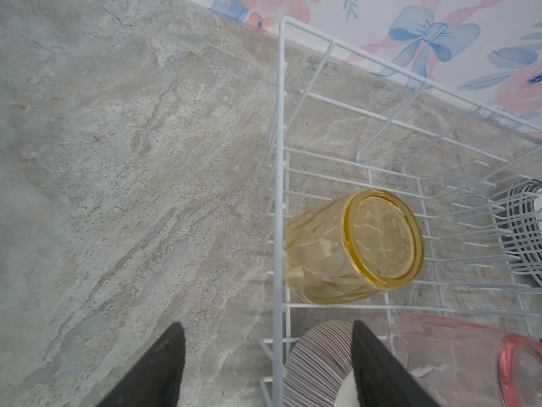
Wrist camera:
[request] Estimate how far from the lens the yellow translucent tumbler is. I need it in mm.
[reply] 151mm
[request] how far is the yellow translucent tumbler off the gripper centerline, left or right? I need it in mm.
[reply] right: 54mm
